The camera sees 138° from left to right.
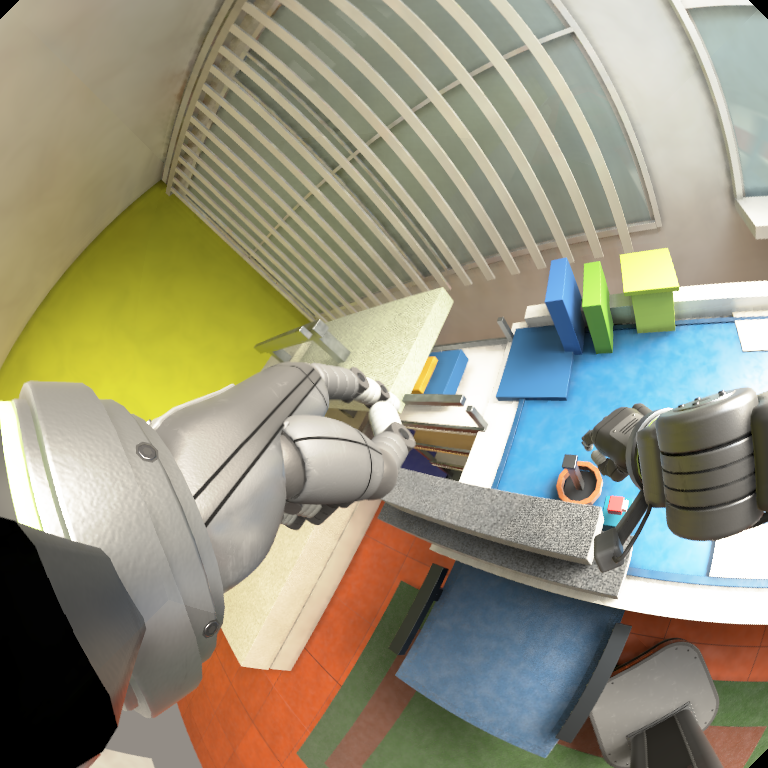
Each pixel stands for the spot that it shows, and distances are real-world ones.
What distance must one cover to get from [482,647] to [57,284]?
3.542 meters

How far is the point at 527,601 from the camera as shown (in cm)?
75.1

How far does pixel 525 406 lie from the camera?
3.215 feet

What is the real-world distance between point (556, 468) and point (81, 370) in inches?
122.68

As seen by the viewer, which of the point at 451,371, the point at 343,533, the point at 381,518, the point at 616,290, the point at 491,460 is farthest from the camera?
the point at 343,533

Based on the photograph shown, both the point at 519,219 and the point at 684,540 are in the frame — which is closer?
the point at 684,540

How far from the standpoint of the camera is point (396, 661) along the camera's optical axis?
1.279 meters

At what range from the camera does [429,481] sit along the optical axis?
606 mm

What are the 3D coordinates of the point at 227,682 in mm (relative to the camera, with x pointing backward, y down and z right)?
(-1740, 2723, -1428)

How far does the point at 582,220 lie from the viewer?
1.070m

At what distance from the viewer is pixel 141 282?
2098 millimetres

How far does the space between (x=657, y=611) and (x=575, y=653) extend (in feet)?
1.025

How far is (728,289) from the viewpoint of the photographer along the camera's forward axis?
0.539 meters

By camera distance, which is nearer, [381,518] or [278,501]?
[278,501]

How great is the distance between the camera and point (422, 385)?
1246 millimetres

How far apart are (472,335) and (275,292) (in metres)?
1.947

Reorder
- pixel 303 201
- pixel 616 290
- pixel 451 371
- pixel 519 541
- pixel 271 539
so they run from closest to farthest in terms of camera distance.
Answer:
pixel 271 539 < pixel 519 541 < pixel 451 371 < pixel 616 290 < pixel 303 201

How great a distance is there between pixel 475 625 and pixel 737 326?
126.3 centimetres

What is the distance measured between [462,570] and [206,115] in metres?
2.695

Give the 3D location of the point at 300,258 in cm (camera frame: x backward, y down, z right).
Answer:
(-221.4, -94.2, -62.6)

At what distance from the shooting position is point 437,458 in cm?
170.4

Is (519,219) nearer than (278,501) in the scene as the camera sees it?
No

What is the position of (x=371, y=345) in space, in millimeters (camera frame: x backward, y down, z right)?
(-1402, -170, -55)
